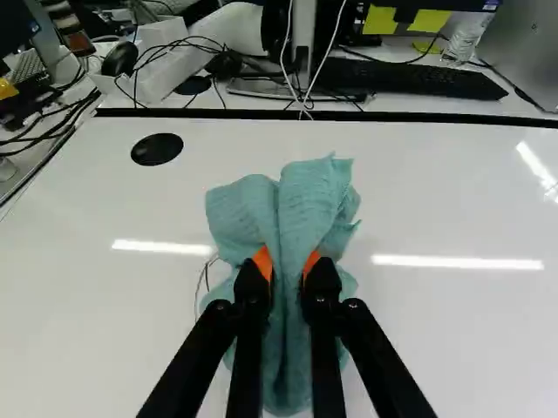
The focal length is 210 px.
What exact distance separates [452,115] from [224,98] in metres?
0.487

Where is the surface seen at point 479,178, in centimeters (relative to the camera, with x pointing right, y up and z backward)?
(31.8, 6.3, -33.6)

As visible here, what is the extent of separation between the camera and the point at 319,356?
3.76 inches

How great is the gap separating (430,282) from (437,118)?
37.1 cm

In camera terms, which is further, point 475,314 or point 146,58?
point 146,58

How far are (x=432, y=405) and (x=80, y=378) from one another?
0.328 metres

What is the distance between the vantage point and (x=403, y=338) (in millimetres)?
213

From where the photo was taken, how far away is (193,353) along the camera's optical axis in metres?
0.097

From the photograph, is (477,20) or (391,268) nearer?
(391,268)

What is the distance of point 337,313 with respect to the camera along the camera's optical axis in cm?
11.8

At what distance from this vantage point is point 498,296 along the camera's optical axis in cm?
23.4

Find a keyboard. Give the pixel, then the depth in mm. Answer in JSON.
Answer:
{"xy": [427, 79], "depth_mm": 446}

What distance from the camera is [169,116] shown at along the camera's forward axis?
1.424 feet

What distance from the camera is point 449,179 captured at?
33.4cm

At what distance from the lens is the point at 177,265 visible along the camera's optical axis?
25.2 centimetres

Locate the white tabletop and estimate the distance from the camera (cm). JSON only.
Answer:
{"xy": [437, 331], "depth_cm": 21.6}

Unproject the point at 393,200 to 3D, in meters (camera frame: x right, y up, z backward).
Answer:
(0.161, 0.024, -0.311)

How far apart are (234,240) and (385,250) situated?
19.5cm

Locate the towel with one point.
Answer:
(305,205)

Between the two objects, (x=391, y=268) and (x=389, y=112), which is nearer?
(x=391, y=268)
